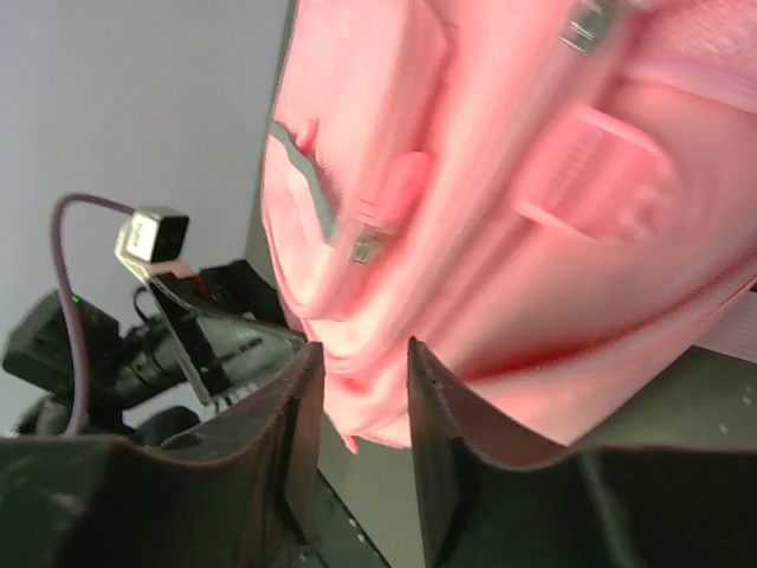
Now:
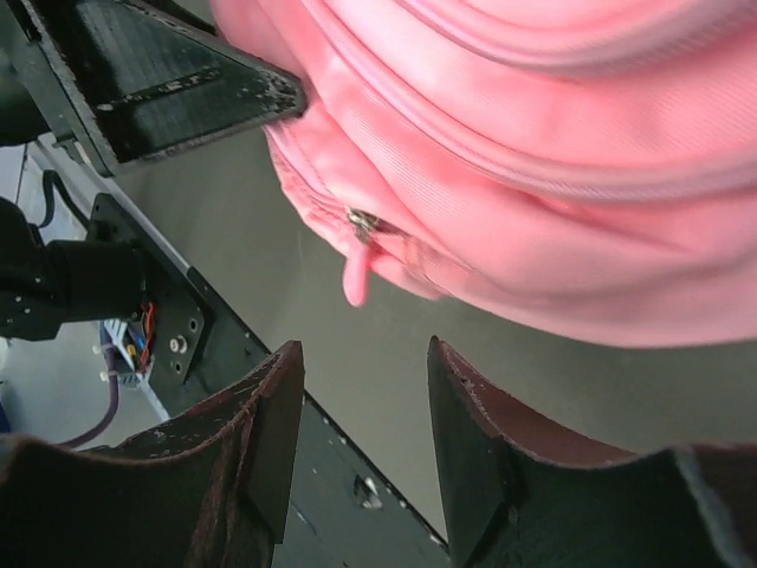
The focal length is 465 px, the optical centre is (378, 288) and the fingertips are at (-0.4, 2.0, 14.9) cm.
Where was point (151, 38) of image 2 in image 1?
[231, 329]
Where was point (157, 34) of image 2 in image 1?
[233, 327]
